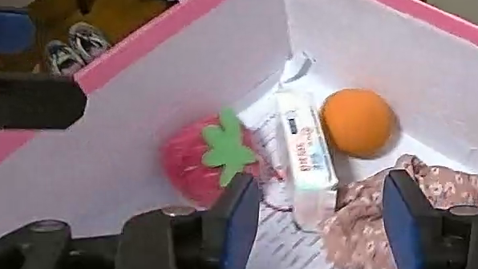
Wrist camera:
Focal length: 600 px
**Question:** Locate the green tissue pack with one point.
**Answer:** This image doesn't seem to have a green tissue pack in it.

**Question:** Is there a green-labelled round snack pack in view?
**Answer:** nope

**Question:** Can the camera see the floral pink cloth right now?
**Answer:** yep

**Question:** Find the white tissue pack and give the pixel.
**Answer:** column 308, row 157

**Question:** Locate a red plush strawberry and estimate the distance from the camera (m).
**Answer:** column 210, row 151, 0.34 metres

